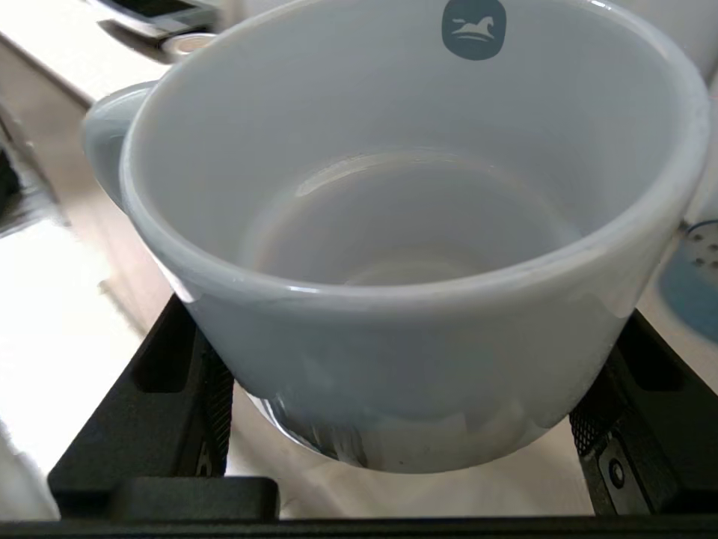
Input: Work out how far the empty cup near (410, 225) is from the camera's viewpoint. Give it in cm.
Output: approx. 12.3 centimetres
Input: Work out how far the point at (417, 221) is from the camera's viewpoint. Give it in cm.
Output: approx. 12.2 centimetres
Input: Does the point at (696, 298) lie beyond 50 centimetres of the camera?
Output: no
Input: What distance separates the point at (301, 186) from the camera in cm?
Output: approx. 11.7 centimetres
Input: How far is the point at (260, 252) from me, looking through this camera in cm?
Output: approx. 11.1 centimetres
Input: Guess how far the point at (468, 247) is from the lens. Give it in cm.
Output: approx. 12.1 centimetres
